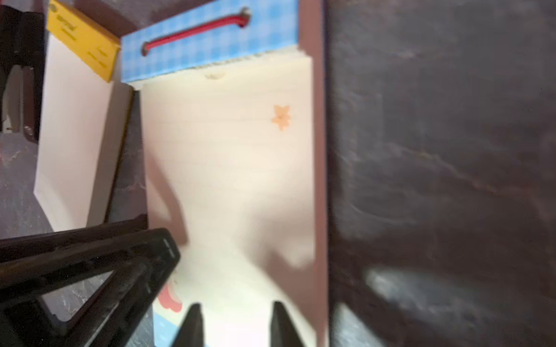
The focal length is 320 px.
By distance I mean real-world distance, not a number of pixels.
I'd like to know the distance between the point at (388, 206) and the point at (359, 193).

0.9 cm

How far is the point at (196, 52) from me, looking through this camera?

10.6 cm

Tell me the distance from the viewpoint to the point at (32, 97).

23.4 cm

